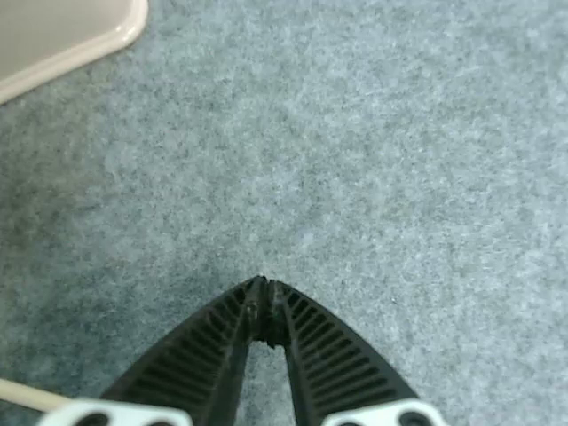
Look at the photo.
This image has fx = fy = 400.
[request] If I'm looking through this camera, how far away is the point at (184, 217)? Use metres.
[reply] about 0.144 m
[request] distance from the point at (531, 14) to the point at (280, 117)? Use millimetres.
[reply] about 106 mm
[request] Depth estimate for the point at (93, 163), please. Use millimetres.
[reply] about 149 mm
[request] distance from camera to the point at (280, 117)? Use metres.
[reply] about 0.150 m
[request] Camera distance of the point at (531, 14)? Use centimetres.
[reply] about 15.5 cm
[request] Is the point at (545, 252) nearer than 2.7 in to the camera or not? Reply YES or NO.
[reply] NO
